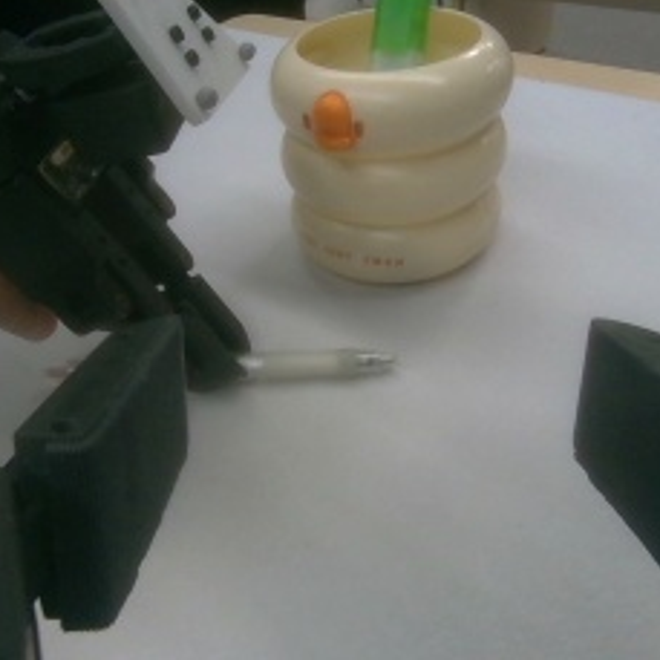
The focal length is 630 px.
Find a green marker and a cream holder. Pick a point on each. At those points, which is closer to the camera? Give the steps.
Green marker: pixel (404, 12), depth ≈ 27.0 cm
Cream holder: pixel (396, 142), depth ≈ 23.8 cm
Compare the depths: 23.8 < 27.0
Closer to the camera: cream holder
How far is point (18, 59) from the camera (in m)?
0.167
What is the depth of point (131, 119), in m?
0.182
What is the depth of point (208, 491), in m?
0.222
